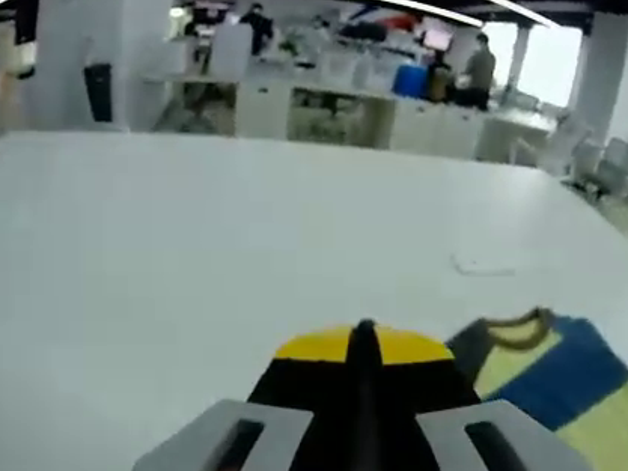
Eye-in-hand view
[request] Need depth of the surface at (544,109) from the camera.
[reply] About 367.1 centimeters.
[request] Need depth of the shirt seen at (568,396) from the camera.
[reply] About 28.5 centimeters.
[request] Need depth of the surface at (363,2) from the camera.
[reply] About 619.9 centimeters.
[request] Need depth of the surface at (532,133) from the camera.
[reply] About 244.4 centimeters.
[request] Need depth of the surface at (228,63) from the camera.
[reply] About 200.6 centimeters.
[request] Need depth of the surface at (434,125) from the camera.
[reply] About 223.2 centimeters.
